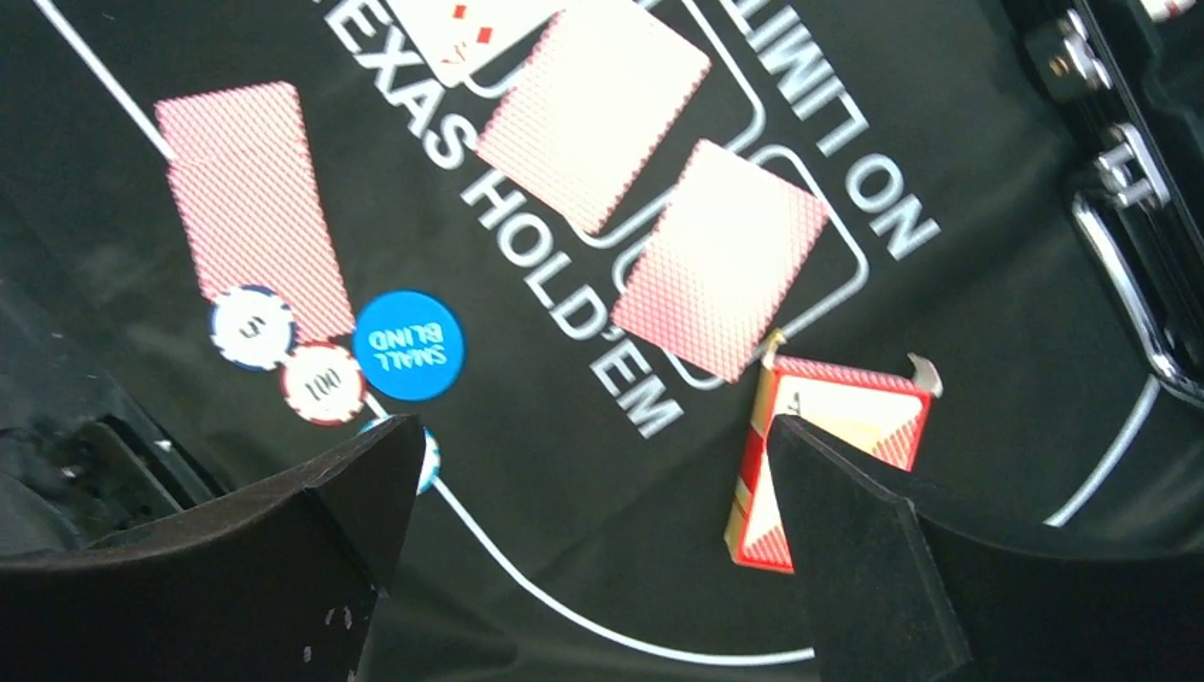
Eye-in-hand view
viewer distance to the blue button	0.278 m.
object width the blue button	0.052 m.
